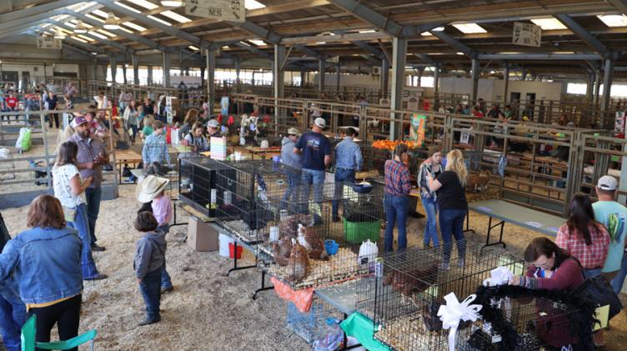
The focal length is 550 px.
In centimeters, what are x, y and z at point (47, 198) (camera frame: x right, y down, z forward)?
(-190, 17, 409)

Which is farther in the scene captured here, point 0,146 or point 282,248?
point 0,146

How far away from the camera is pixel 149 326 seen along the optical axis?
598 centimetres

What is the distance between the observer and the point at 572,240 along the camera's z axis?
4795 mm

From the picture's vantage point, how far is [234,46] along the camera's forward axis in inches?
1217

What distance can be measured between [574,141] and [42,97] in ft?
68.8

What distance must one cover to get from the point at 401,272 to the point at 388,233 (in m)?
3.45

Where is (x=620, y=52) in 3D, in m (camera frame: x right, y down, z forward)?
(9.38, -3.77, 16.35)

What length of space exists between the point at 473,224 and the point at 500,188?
866mm

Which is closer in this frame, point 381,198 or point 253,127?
point 381,198

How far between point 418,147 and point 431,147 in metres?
0.35

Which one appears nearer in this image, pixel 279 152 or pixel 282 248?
pixel 282 248

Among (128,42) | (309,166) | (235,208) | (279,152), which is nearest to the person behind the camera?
(235,208)

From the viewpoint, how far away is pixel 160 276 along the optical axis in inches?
238

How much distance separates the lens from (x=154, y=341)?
5651 millimetres

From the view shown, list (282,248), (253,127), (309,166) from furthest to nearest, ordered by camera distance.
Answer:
(253,127) > (309,166) > (282,248)

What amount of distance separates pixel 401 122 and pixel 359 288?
8.30m

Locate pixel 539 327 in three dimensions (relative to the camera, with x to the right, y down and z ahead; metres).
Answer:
(1.51, 1.01, 3.55)

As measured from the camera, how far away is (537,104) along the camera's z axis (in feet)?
71.6

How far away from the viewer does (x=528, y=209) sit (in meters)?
8.81

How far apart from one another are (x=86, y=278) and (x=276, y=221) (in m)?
2.72

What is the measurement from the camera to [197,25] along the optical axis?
22489 mm

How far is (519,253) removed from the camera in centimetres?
877
